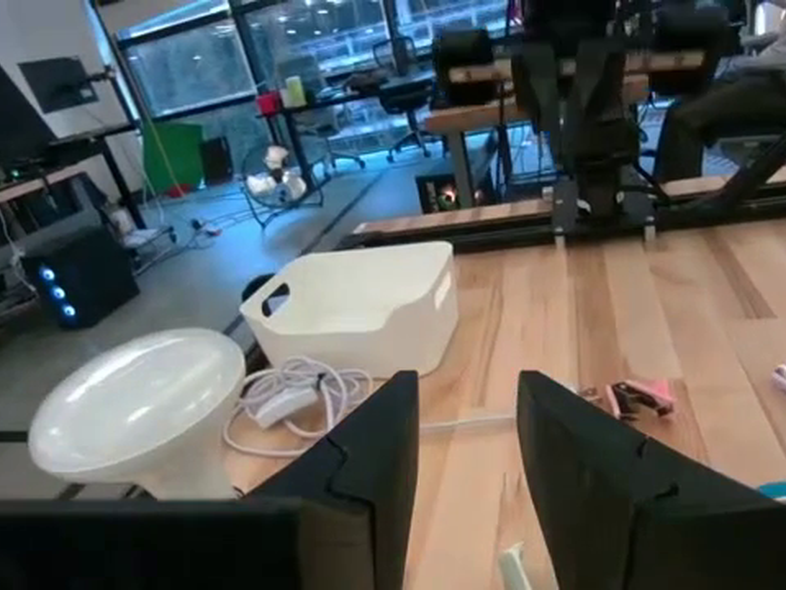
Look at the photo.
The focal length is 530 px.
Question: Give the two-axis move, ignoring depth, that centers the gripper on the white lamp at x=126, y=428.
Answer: Shift 13.1 centimetres to the left and 6.7 centimetres down.

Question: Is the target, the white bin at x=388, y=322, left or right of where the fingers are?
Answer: Left, I think.

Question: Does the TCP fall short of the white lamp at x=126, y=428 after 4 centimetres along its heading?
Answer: yes

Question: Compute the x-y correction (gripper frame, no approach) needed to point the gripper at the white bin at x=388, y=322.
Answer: The alignment correction needed for the white bin at x=388, y=322 in gripper coordinates is 4.0 centimetres to the left and 11.8 centimetres down.

